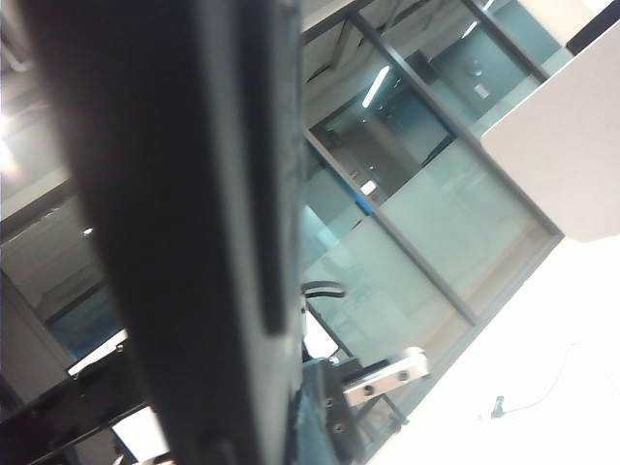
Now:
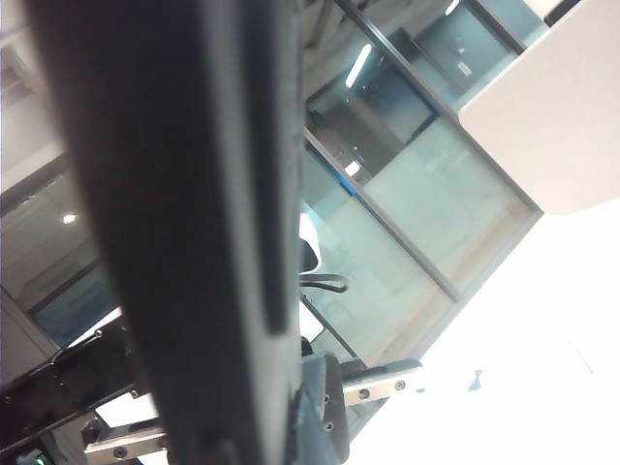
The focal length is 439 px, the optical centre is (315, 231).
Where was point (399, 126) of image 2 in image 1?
[415, 147]
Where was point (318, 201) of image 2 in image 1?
[333, 219]
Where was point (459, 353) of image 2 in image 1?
[479, 377]
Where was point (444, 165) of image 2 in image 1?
[460, 186]
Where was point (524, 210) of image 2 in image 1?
[543, 234]
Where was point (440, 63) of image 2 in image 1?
[457, 85]
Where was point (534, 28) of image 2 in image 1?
[552, 53]
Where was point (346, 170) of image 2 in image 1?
[362, 189]
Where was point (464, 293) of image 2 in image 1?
[481, 316]
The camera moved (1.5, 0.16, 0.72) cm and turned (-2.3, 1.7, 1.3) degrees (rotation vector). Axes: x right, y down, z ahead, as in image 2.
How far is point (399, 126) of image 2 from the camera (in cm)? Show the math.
Match in image 1: (415, 147)
Lens distortion: small
Corrected for the turn = (415, 147) rotated by (2.3, -1.7, -1.3) degrees = (400, 127)
Parallax in x = 400 - 399 = 1 px, too small to triangulate
Depth ≈ 334.7 cm
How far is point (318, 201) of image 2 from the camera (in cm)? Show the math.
Match in image 1: (333, 219)
Lens distortion: small
Corrected for the turn = (333, 219) rotated by (2.3, -1.7, -1.3) degrees = (320, 201)
Parallax in x = 320 - 318 = 2 px, too small to triangulate
Depth ≈ 318.9 cm
